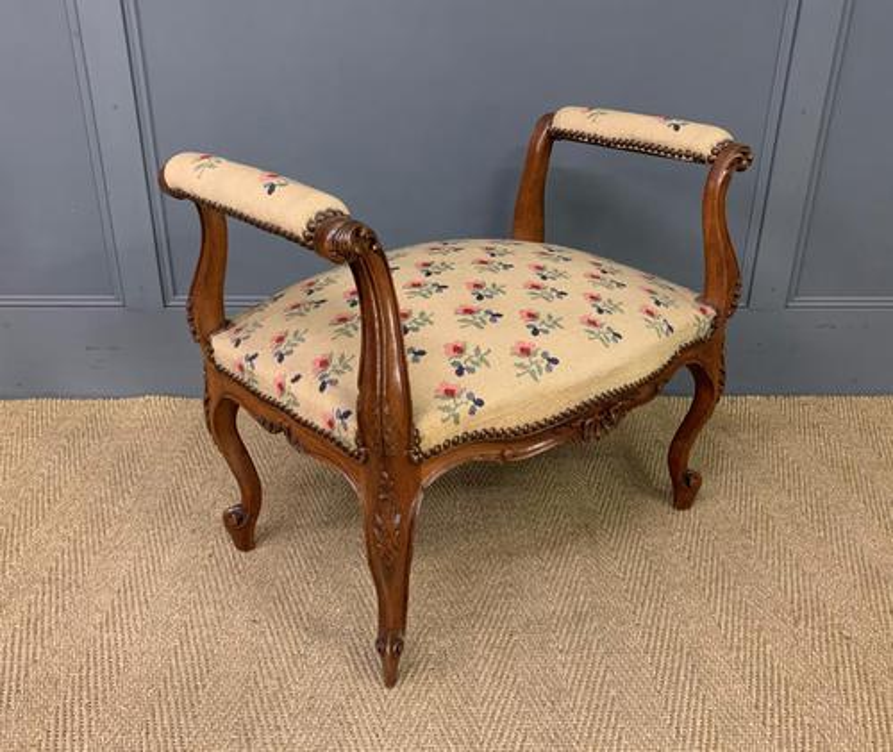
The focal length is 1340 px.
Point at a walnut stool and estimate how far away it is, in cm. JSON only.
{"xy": [450, 338], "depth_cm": 188.3}
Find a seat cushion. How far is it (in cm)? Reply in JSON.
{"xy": [468, 336], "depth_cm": 189.0}
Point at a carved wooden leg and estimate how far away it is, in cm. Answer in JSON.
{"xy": [390, 559], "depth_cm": 184.1}
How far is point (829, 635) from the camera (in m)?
2.08
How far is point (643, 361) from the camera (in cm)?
199.6
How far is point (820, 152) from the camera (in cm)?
255.4
